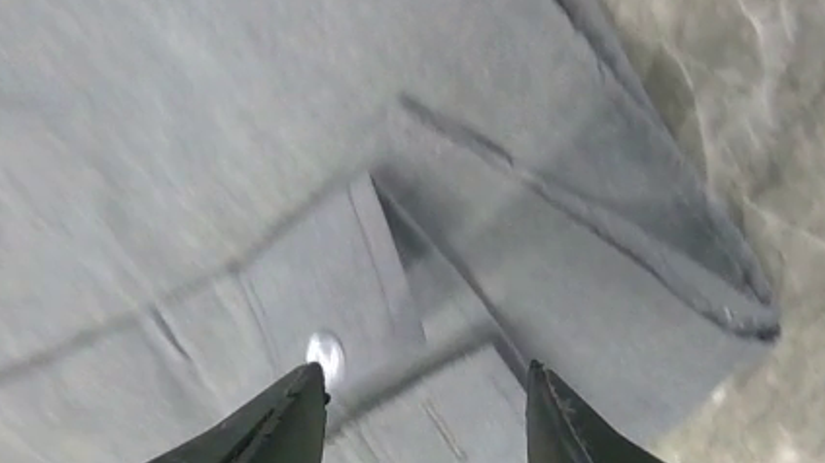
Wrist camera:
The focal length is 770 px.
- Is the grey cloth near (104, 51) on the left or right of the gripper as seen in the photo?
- Going by the photo, left.
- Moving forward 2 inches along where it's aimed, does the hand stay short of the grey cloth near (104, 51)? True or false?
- true
